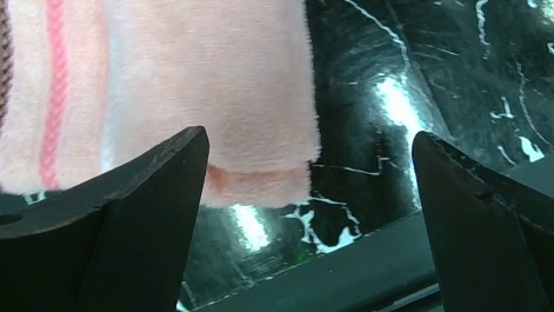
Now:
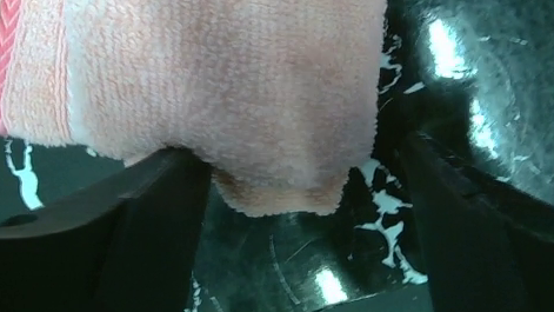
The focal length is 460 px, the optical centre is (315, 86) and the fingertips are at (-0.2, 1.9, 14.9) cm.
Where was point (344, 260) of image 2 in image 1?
[275, 242]
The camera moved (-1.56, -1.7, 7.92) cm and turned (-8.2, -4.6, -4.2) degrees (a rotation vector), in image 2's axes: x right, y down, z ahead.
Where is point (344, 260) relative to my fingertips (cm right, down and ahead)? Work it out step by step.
In image 1: (275, 242)
Lens distortion: small
With the camera's turn undone = (275, 242) rotated by (8.2, 4.6, 4.2) degrees = (304, 169)
Disparity in y = 169 - 260 = -91 px
Pixels from centre = 169 - 86 = 83 px
Depth = (focal length * move down - pixels from centre * move ahead) / disparity = (460 * (-1.7) - 83 * 7.92) / (-91) = (-782 - 657.36) / (-91) = -1439.36 / (-91) = 15.8 cm
Right of the camera = (x - centre x) * depth / focal length = (344 - 315) * 15.8 / 460 = 1.0 cm
Down from the camera = (y - centre y) * depth / focal length = (260 - 86) * 15.8 / 460 = 6.0 cm
Offset = (right, down, depth) - fingertips = (1.0, 6.0, 15.8) - (-0.2, 1.9, 14.9) = (1.2, 4.1, 0.9) cm
Between the fingers? no
